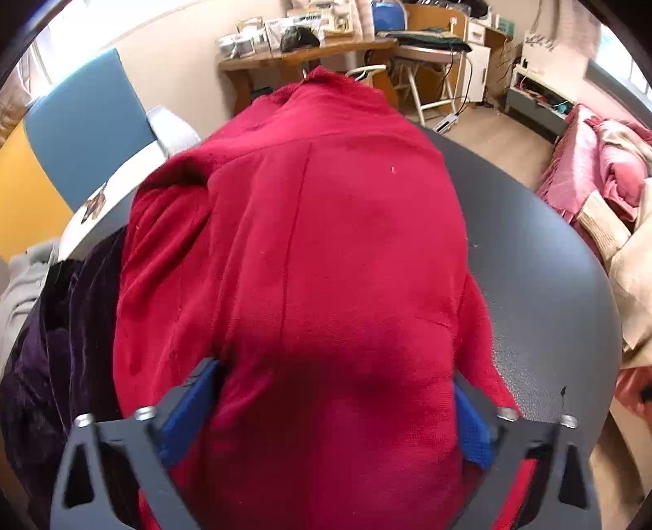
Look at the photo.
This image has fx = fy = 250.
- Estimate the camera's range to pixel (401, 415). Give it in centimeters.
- Around 7.4 centimeters.
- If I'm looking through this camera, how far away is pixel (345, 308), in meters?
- Around 0.086 meters.
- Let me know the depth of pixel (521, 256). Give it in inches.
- Around 6.0 inches.
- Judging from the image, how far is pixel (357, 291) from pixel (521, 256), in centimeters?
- Around 15.6 centimeters.
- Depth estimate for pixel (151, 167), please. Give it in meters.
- Around 0.451 meters.
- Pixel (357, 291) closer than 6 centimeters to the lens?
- No.
